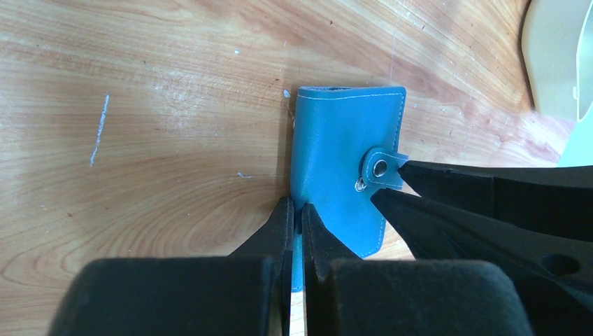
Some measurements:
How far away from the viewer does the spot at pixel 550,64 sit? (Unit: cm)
Estimated at 26.0 centimeters.

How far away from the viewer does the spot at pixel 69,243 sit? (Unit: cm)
About 9.7 centimeters.

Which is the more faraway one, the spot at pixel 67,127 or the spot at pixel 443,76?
That would be the spot at pixel 443,76.

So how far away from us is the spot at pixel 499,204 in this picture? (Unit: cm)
Estimated at 14.0 centimeters.

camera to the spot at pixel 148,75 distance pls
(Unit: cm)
Roughly 9.6 centimeters from the viewpoint.

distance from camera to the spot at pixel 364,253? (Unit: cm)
Around 19.1 centimeters.

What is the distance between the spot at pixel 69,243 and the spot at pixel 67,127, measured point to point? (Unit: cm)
It's about 3.8 centimeters.

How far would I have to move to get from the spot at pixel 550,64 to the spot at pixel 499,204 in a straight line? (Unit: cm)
20.4 centimeters or so.

